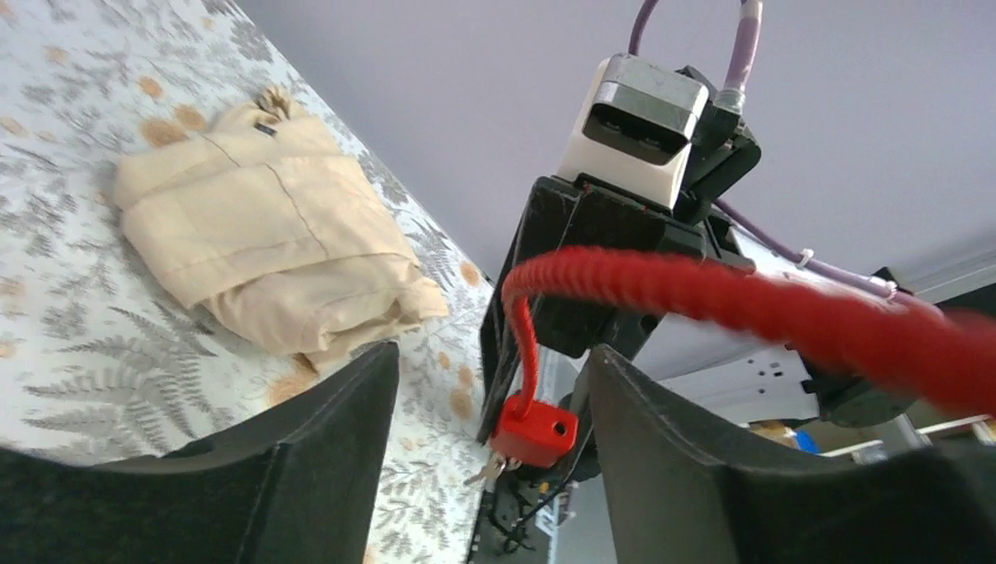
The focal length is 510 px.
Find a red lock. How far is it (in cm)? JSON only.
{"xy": [533, 440], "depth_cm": 21.6}
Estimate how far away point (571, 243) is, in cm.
24.9
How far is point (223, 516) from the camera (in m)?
0.05
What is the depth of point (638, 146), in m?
0.22
